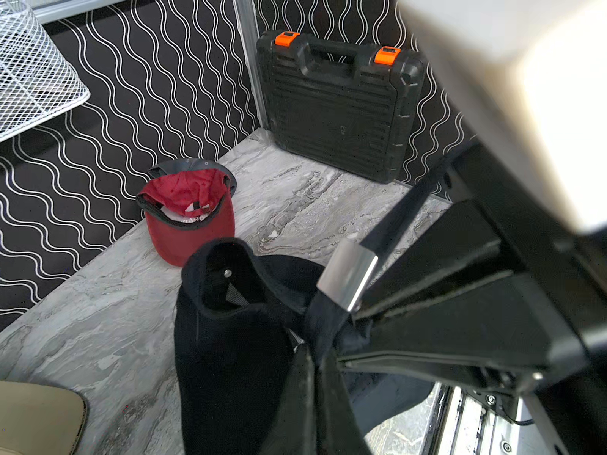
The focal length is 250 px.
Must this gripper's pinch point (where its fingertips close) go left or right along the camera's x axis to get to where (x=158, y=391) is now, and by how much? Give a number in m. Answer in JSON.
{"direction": "left", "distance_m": 0.235}

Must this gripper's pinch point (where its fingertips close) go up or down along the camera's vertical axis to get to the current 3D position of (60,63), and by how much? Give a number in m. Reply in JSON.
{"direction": "up", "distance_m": 0.250}

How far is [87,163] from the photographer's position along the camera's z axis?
1.751 feet

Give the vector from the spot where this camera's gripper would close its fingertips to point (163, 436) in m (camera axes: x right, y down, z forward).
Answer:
(-0.208, 0.239, 0.301)

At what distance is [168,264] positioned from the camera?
56.5cm

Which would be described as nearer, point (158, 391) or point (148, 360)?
point (158, 391)

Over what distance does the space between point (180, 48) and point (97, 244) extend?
0.459m

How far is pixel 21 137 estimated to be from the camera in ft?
1.471

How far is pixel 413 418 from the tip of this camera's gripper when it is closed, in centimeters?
38.9

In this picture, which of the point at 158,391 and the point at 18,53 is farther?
the point at 158,391

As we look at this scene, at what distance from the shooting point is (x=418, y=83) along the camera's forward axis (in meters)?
0.445

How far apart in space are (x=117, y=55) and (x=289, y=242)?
1.568 ft

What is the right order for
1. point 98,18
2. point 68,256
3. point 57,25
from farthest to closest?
point 68,256, point 98,18, point 57,25

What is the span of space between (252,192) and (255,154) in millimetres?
150

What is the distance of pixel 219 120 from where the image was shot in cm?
74.0

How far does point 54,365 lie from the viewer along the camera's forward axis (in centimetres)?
46.9

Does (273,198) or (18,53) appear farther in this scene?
(273,198)

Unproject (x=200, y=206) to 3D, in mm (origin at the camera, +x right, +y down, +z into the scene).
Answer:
(-237, -49, 603)

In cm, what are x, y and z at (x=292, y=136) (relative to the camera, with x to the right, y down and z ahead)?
(-2.8, -23.8, 69.6)

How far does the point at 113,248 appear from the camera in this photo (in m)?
0.602

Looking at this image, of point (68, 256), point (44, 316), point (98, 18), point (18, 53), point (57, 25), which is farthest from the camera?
point (68, 256)

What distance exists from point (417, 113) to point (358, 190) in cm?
21.1

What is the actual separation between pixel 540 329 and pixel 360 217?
0.526 m

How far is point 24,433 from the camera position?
0.387m

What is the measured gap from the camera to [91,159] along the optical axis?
536 millimetres

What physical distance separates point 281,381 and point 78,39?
606mm

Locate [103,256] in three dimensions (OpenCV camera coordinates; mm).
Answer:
(-440, 59, 590)
